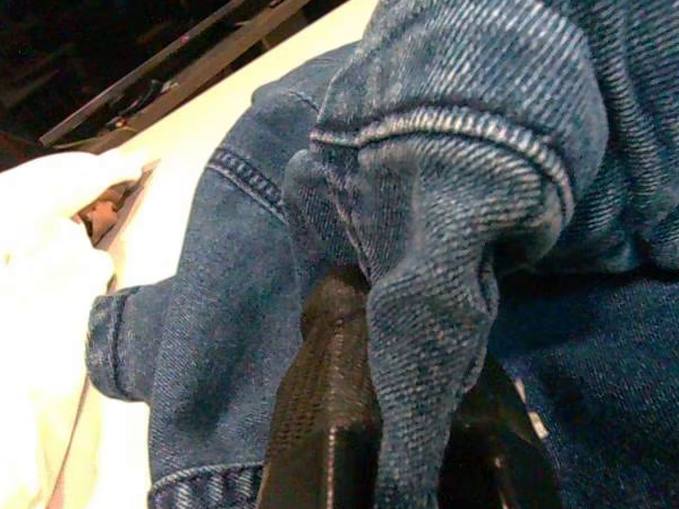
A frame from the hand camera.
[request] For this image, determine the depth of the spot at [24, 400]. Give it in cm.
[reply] Around 23.6 cm
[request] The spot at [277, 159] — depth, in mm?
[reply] Around 130 mm
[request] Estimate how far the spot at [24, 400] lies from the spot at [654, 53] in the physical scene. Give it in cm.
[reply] Around 28.7 cm
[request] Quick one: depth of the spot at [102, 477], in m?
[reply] Around 0.212 m
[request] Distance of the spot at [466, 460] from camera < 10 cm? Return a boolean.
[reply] True
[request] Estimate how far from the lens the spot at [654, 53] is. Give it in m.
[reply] Around 0.064 m
